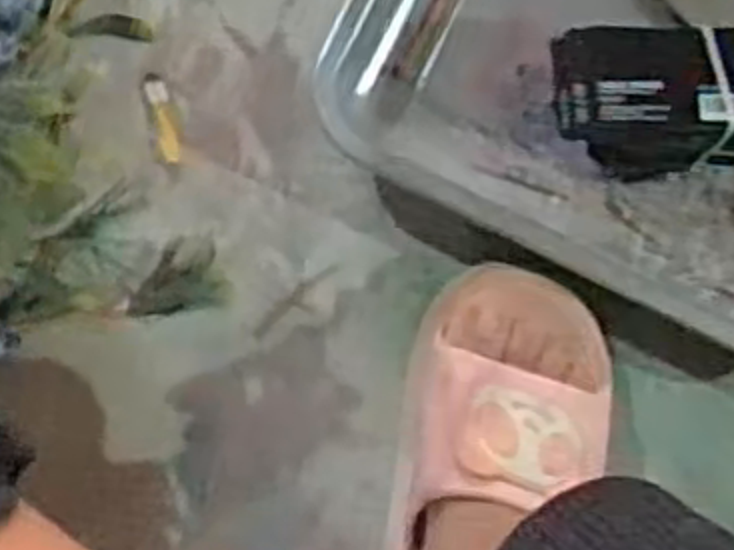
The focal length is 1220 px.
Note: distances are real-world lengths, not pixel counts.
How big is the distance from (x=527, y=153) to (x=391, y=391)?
147mm

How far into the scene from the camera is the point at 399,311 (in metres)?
0.664

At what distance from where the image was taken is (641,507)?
1.470 feet

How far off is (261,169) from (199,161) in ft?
0.112

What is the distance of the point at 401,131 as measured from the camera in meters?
0.658

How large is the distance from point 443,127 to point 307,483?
0.672 feet

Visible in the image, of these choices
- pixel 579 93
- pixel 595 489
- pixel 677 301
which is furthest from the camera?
pixel 677 301

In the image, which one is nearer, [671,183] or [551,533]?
[551,533]

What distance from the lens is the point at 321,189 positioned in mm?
663

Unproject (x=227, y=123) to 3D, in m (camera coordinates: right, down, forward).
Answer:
(-0.077, -0.083, 0.661)

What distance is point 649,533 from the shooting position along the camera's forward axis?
1.407ft

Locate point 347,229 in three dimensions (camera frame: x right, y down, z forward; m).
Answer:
(-0.011, -0.025, 0.663)

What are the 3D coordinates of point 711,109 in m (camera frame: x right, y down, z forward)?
(0.166, -0.081, 0.599)

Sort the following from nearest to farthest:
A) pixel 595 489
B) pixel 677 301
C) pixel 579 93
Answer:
pixel 595 489 < pixel 579 93 < pixel 677 301

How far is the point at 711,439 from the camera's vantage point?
686mm

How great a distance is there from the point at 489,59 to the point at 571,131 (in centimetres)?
8.5

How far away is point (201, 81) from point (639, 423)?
1.009 feet

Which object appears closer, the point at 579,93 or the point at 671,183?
the point at 579,93

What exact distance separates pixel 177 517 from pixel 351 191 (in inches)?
7.75

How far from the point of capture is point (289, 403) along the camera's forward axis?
0.658 meters

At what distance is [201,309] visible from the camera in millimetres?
654

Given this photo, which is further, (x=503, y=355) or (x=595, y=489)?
(x=503, y=355)

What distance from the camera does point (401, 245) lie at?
0.666m
